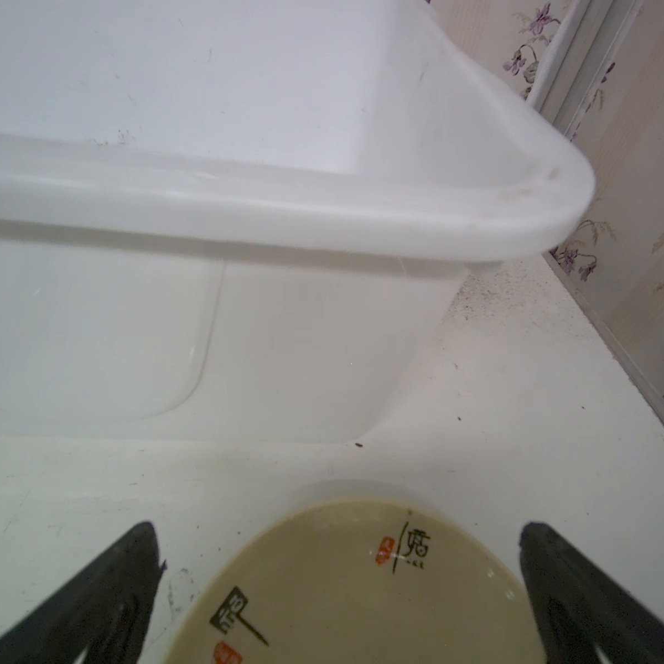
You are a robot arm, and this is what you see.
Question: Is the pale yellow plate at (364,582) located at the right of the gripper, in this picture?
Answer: yes

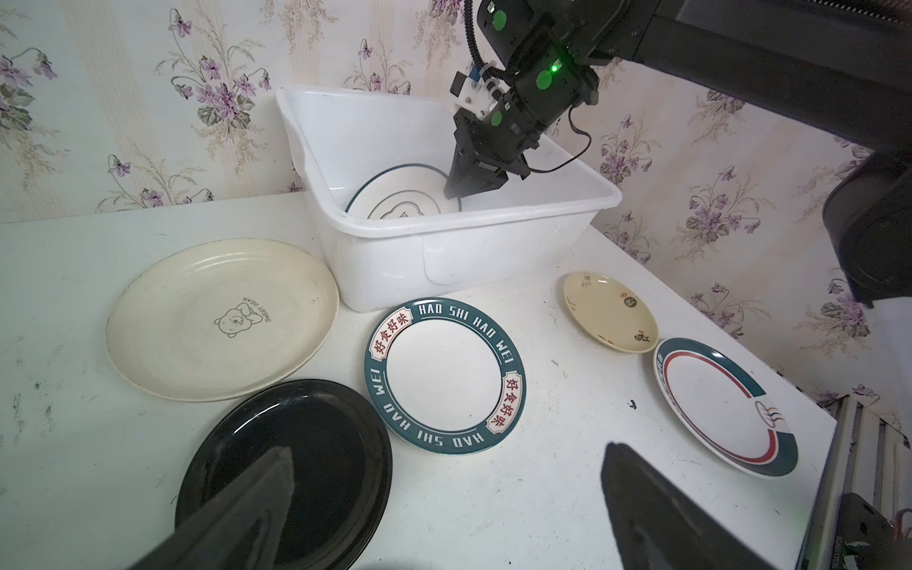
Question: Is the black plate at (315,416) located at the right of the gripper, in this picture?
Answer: no

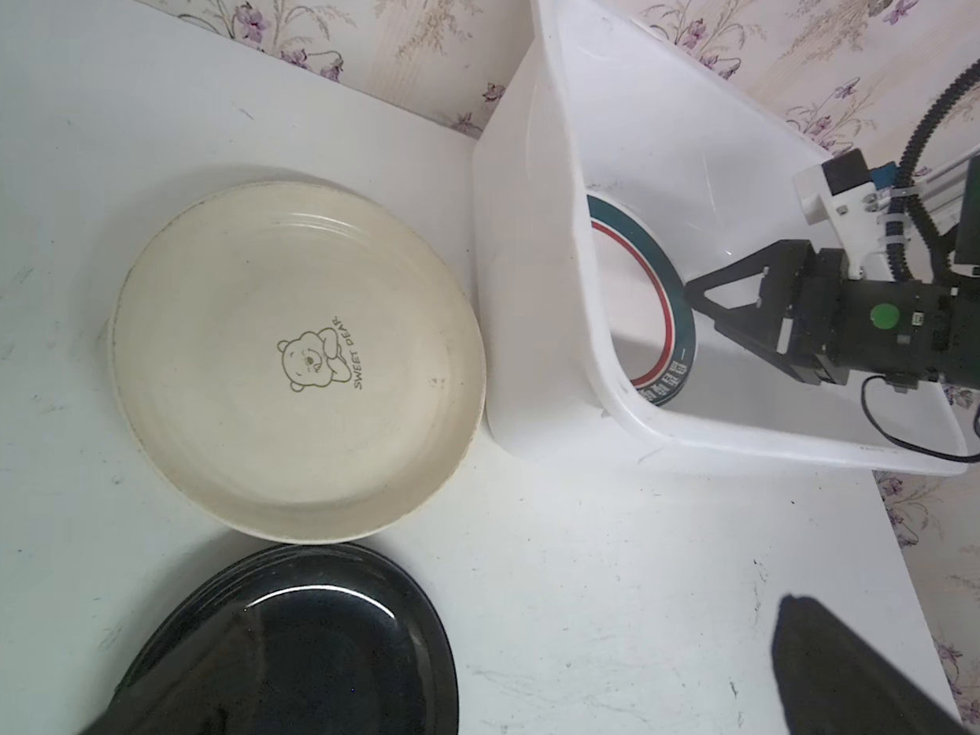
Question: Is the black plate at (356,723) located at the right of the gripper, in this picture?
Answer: no

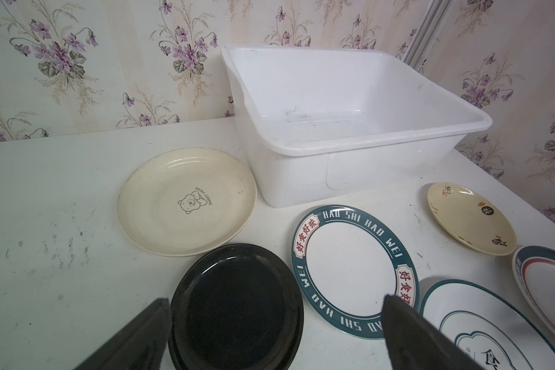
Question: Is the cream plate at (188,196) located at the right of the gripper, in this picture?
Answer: no

